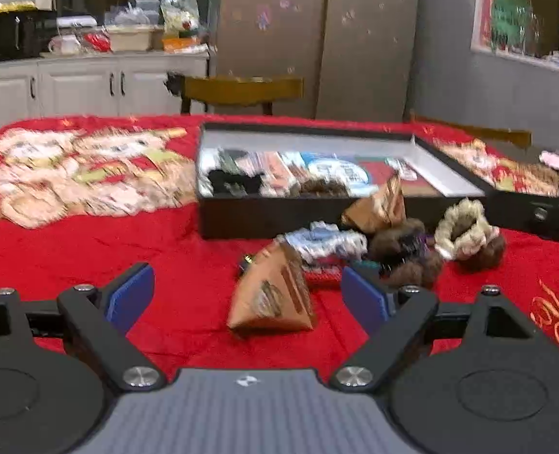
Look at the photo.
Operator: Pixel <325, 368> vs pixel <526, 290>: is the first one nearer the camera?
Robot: Yes
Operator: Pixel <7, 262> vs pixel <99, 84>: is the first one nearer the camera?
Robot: Yes
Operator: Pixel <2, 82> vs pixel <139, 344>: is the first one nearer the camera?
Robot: No
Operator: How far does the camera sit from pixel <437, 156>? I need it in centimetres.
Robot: About 46.2 cm.
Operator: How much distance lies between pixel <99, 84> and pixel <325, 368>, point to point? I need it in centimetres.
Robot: Close to 180.9 cm.
